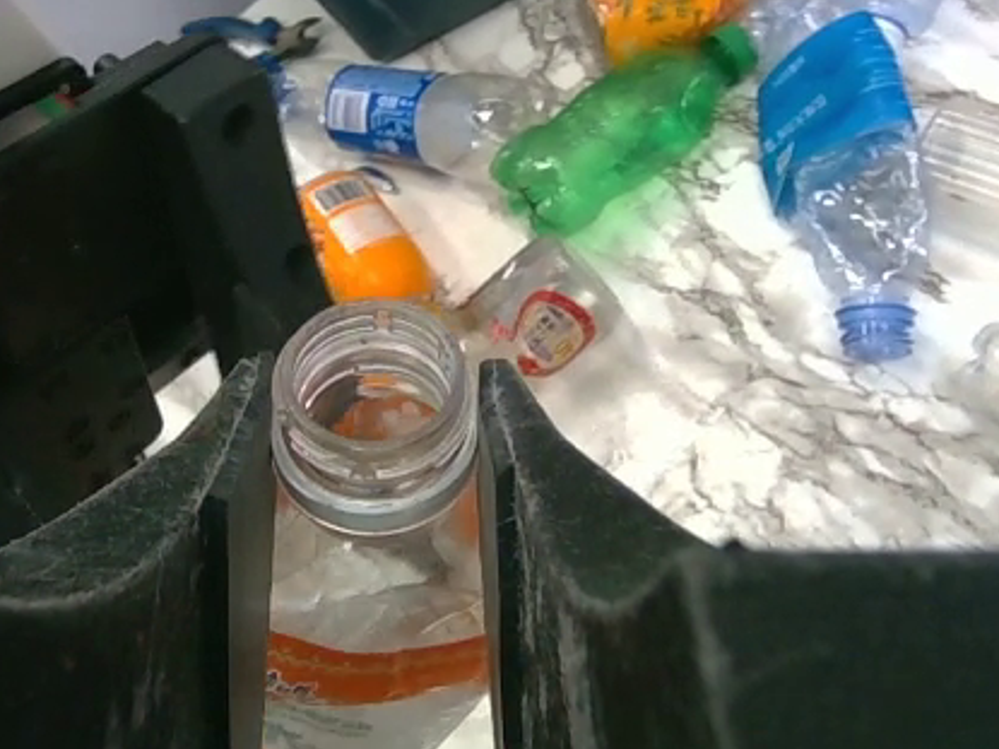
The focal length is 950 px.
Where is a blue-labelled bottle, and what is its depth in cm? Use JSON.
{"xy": [836, 114], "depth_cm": 43.3}
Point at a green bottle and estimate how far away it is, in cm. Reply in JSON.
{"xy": [648, 114], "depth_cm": 48.5}
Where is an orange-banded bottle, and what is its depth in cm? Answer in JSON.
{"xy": [376, 656], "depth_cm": 14.3}
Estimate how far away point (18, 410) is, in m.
0.184
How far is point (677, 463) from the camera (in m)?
0.447
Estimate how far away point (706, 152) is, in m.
0.520
